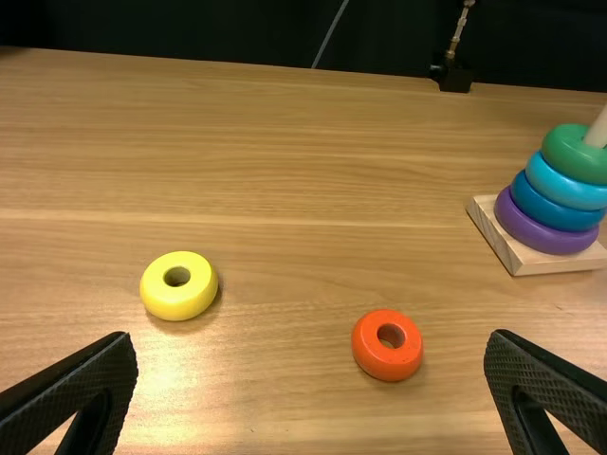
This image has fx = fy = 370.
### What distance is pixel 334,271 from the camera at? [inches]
10.9 in

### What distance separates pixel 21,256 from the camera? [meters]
0.258 m

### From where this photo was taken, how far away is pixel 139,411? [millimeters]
193 mm

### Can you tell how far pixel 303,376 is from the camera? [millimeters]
216 mm

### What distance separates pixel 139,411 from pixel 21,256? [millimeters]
152 mm

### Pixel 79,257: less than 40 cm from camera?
yep

